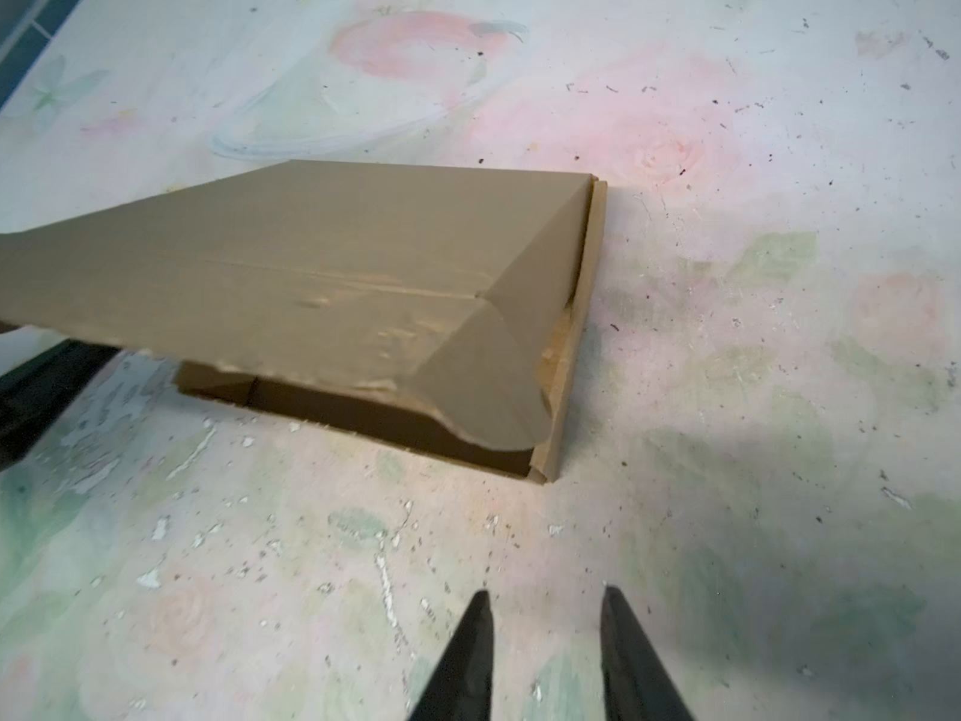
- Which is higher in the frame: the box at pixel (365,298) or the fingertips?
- the box at pixel (365,298)
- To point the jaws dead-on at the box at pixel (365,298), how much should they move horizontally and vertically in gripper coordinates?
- left: 45 millimeters, up: 56 millimeters
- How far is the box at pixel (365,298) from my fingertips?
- 85 millimeters
